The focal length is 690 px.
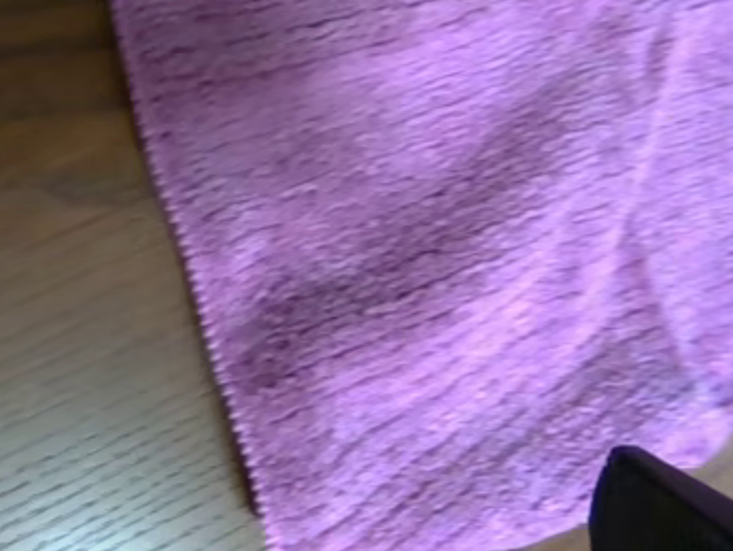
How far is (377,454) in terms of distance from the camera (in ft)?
0.592

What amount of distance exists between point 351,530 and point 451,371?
0.161 feet

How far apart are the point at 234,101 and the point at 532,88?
9.3cm

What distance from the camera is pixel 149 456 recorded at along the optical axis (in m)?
0.164

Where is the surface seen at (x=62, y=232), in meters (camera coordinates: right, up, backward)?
(-0.068, 0.009, -0.146)

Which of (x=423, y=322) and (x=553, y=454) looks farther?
(x=553, y=454)

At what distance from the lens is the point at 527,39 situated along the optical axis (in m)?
0.205

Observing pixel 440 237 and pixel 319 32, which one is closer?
pixel 319 32

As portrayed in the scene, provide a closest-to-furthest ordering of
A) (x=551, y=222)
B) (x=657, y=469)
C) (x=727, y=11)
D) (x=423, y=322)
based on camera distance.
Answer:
(x=657, y=469), (x=423, y=322), (x=551, y=222), (x=727, y=11)

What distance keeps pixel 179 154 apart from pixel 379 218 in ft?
0.183

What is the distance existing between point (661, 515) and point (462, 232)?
11.5 cm

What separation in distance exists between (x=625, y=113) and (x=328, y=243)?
4.38 inches

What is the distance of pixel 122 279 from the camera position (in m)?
0.155

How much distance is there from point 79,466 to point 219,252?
0.195 ft

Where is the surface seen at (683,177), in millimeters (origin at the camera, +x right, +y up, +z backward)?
(106, 34, -248)

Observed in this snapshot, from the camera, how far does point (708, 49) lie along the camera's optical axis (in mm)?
249

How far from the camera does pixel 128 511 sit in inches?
6.39

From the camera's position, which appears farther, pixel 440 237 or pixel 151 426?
pixel 440 237

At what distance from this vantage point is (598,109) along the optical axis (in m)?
0.220

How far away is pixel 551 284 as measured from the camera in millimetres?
214

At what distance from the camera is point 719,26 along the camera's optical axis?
0.822ft

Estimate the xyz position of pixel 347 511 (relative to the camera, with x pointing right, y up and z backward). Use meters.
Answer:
(-0.005, -0.058, -0.175)

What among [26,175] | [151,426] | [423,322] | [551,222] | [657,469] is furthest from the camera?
[551,222]
